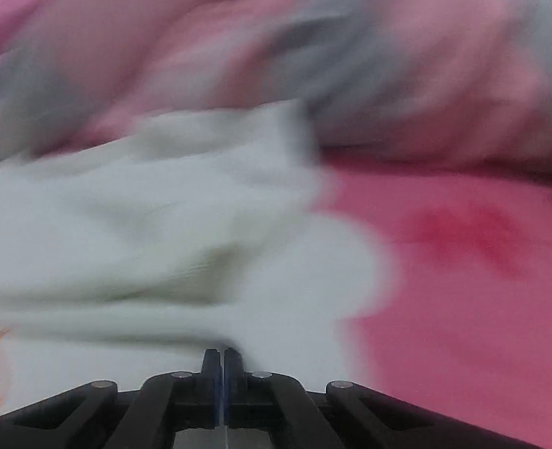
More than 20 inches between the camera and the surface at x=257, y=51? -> No.
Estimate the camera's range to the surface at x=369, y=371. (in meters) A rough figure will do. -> 0.16 meters.
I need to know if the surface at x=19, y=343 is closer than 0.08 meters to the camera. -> No.
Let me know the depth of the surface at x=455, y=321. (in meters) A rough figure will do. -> 0.19 meters.
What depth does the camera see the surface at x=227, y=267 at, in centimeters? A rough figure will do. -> 19 centimeters.
